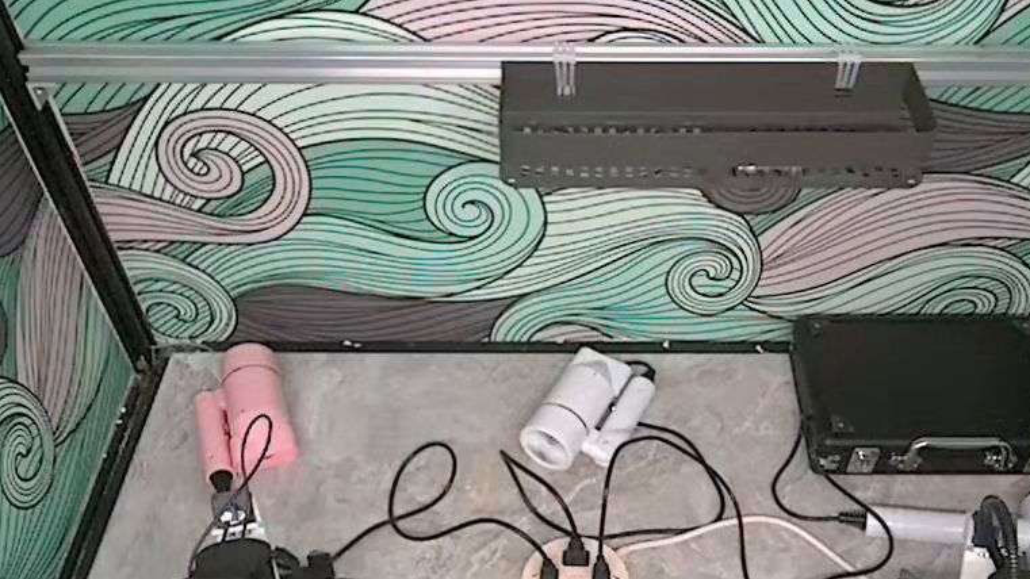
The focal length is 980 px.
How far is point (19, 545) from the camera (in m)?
1.013
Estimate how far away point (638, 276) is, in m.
1.208
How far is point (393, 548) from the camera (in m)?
1.047
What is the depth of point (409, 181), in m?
1.104
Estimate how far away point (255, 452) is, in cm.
109.7
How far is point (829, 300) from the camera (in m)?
1.233
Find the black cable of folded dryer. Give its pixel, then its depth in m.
(575, 552), 0.990 m
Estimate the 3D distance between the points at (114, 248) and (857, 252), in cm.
88.1
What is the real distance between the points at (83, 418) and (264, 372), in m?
0.219
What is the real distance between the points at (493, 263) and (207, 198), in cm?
33.2
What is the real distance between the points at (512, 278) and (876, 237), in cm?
43.7
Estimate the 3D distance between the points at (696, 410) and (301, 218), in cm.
51.7
